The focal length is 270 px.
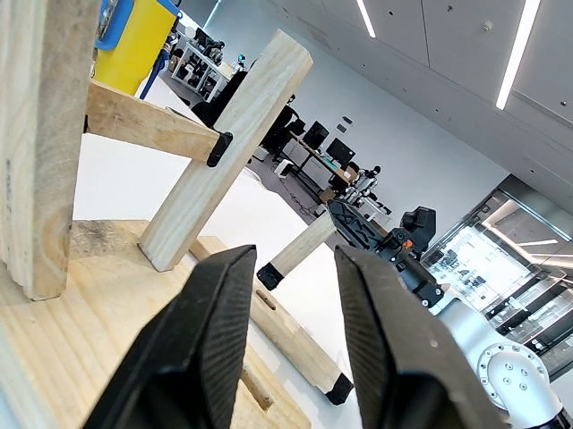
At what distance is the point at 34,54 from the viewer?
0.093 meters

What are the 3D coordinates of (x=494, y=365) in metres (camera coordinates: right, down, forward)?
(0.174, 0.113, 0.232)

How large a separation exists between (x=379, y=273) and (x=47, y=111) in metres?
0.137

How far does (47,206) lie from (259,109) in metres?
0.144

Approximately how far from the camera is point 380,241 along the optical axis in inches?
11.62

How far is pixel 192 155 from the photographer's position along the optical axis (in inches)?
7.64

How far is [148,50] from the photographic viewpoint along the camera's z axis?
472mm

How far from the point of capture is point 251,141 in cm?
21.0

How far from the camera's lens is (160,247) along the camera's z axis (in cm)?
22.9

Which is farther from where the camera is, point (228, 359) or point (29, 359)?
point (29, 359)

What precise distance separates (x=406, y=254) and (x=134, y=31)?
544mm

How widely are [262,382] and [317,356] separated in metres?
0.098

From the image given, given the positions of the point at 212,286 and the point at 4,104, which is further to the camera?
the point at 4,104

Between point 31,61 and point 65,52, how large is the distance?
12mm

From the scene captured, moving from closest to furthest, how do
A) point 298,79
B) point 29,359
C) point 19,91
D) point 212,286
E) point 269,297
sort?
point 212,286, point 19,91, point 29,359, point 298,79, point 269,297

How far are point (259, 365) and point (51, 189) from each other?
18.1 cm

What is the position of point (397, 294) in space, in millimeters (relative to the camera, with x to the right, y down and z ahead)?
(25, 14, 64)

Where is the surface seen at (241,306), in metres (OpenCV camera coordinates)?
(-0.015, 0.022, 0.083)

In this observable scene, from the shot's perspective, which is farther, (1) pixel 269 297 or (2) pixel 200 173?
(1) pixel 269 297

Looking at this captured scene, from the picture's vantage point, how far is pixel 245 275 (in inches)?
3.49

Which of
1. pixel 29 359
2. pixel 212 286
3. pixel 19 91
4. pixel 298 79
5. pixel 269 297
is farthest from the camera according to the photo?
pixel 269 297

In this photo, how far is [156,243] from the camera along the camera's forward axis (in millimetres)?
230

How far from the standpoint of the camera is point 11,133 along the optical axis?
0.355 ft
